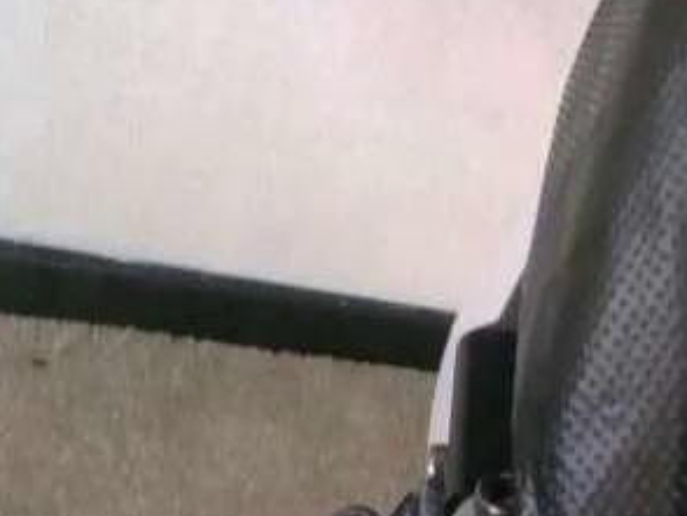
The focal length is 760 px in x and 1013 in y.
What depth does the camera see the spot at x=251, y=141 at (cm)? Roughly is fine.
53 centimeters
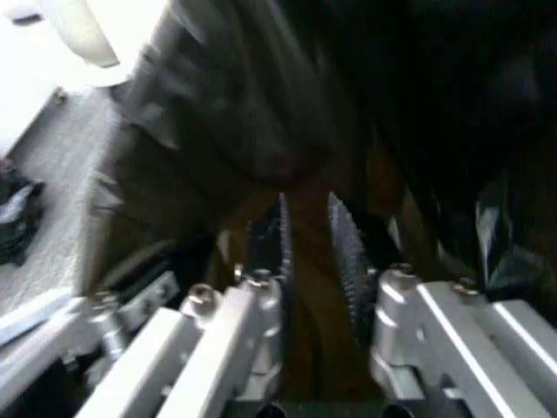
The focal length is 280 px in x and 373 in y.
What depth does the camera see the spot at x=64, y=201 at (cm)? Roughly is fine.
82 centimeters
